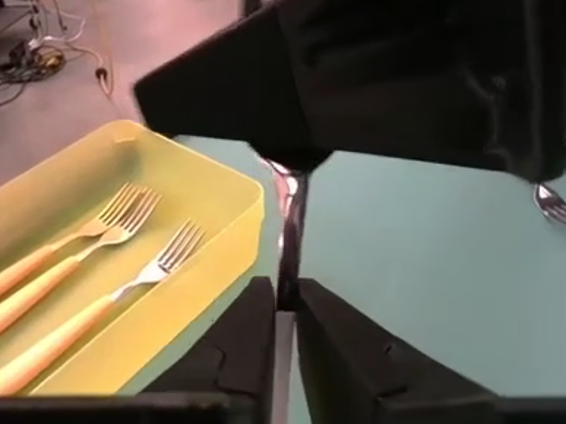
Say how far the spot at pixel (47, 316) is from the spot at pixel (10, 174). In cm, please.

187.9

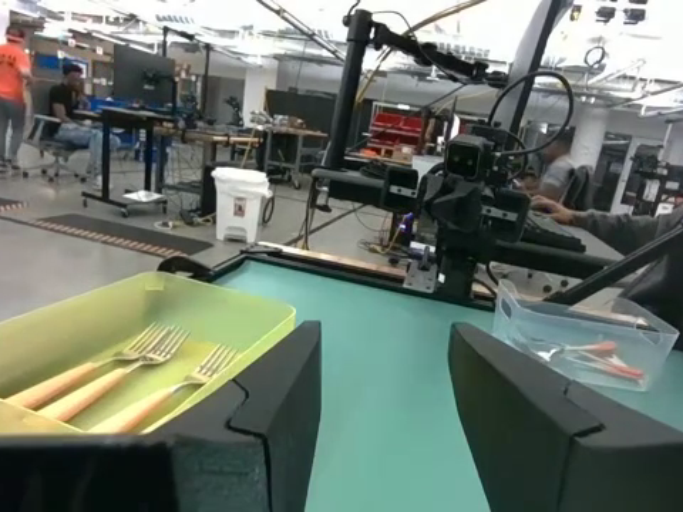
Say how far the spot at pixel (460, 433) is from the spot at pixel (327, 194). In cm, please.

86.4

